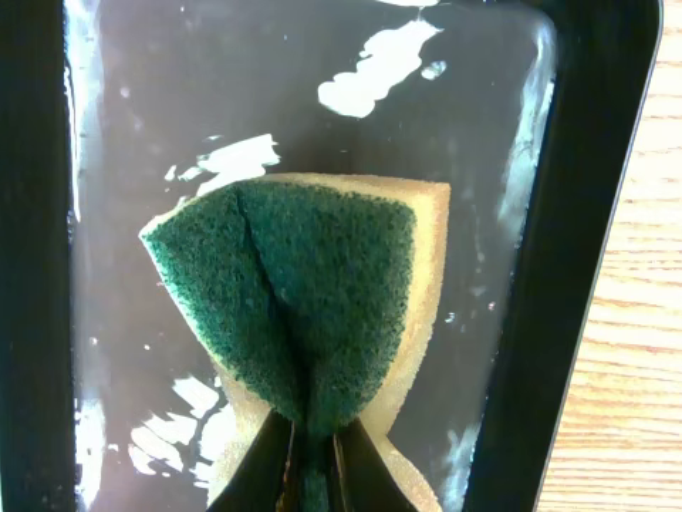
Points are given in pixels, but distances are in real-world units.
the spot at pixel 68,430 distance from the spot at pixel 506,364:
18 centimetres
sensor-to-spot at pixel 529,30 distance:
16 centimetres
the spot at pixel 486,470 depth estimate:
20 centimetres
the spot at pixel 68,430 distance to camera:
19 centimetres
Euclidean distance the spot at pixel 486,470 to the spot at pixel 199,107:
18 centimetres
